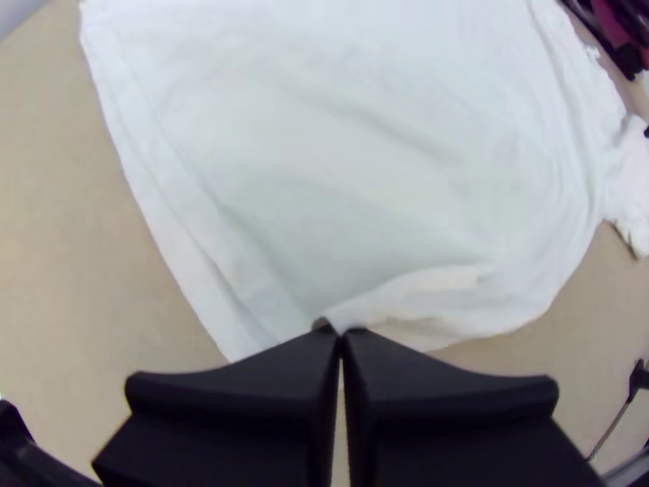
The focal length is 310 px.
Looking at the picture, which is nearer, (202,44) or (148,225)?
(148,225)

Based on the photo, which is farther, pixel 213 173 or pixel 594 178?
pixel 594 178

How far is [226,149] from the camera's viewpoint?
17.6cm

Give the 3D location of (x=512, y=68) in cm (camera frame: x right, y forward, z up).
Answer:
(18.7, 23.6, 17.9)

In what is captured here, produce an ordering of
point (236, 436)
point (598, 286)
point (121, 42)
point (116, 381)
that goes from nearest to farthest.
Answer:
1. point (236, 436)
2. point (116, 381)
3. point (121, 42)
4. point (598, 286)

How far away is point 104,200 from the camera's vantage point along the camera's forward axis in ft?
0.520

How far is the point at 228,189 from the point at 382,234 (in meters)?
0.096

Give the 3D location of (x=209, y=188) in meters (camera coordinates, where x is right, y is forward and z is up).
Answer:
(-0.067, 0.172, 0.032)

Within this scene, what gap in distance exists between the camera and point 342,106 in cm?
19.3

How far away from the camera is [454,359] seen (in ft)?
0.601

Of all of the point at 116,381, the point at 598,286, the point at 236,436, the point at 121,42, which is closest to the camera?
the point at 236,436

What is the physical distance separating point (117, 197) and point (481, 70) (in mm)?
306

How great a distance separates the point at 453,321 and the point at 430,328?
0.017 meters

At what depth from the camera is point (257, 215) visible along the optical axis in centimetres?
17.5

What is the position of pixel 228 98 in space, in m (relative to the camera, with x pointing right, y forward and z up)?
(-0.063, 0.181, 0.094)

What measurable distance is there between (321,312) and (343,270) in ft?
0.091

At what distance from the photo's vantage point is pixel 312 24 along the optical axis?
20.1 centimetres

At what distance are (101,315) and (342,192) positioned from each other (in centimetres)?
16.8

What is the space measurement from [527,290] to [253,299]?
19.3 centimetres

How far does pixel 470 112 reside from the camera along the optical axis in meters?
0.214

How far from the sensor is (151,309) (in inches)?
6.17

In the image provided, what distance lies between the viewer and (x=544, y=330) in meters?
0.204
